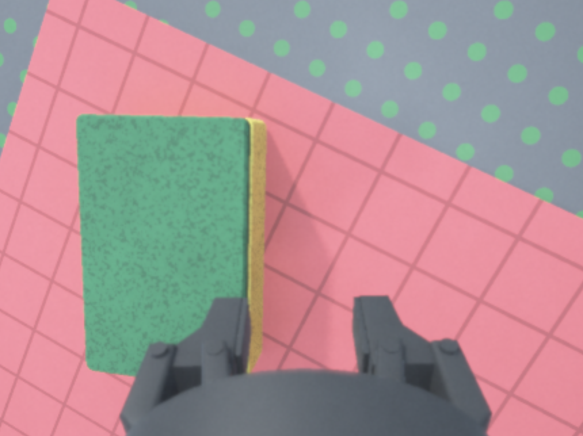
Prompt: depth of the sponge seen at column 167, row 229
Use centimetres. A rough figure will do. Leave out the unit.
Response: 17

Prompt: Which is closer: the point at column 64, row 122, the point at column 368, row 58?
Response: point at column 368, row 58

Prompt: Along the viewing direction, how far away is the point at column 79, row 160 (centimetres)? A rough figure will do. Leave out the unit.
Response: 17

Prompt: I'd like to know the distance between the point at column 106, row 249 and the sponge seen at column 167, row 229. Use centimetres. A rough figure will do. Leave out the unit.
Response: 3

Prompt: I want to know how far the point at column 64, row 122 is from the point at column 492, row 109. Use centimetres. A rough figure will do. Leave out the unit.
Response: 18

Prompt: Tell me the distance from the viewpoint to the point at column 132, row 298. Use centimetres. A rough figure will do. Leave out the unit.
Response: 17

Prompt: What's the distance to the point at column 492, row 109 from the camera position (centimetres)? A rough figure will do. Leave out the unit.
Response: 17

Prompt: How far apart, point to point, are the point at column 296, row 303 and the point at column 79, row 160 (centimetres)? A rough figure will do. Leave out the unit.
Response: 11

